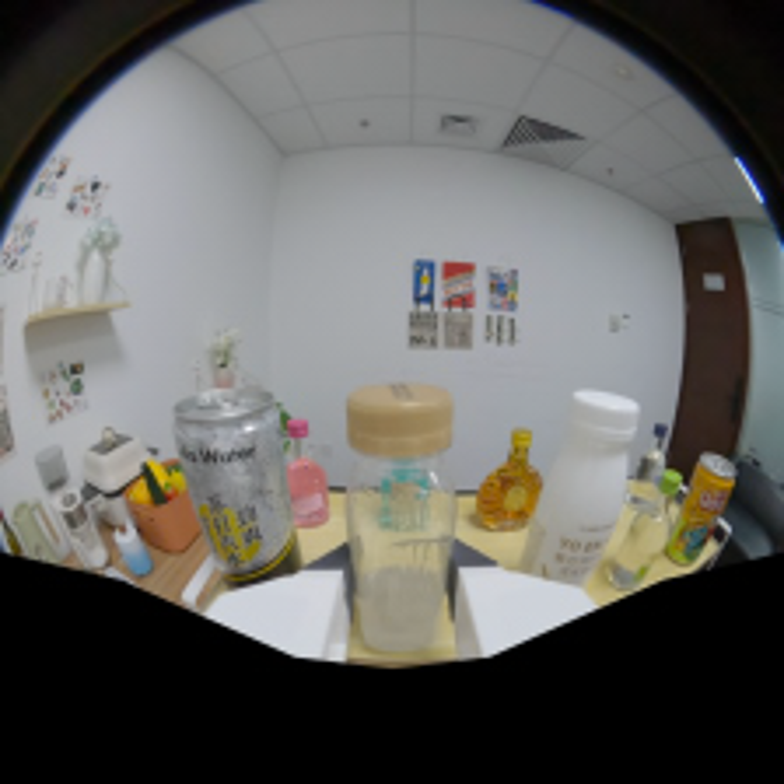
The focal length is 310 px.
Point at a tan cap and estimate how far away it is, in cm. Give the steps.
Pixel: (390, 421)
Edges: (348, 420), (449, 420)
Span in pixels = 449 − 348 = 101 px
Physical span ≈ 3.2 cm
Depth = focal length × physical span ÷ span in pixels = 310 × 3.2 ÷ 101 = 9.8 cm
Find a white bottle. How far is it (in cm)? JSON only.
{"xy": [582, 495], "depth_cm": 12.1}
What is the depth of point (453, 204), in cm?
169.8
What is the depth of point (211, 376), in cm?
126.9
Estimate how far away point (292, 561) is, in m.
0.14
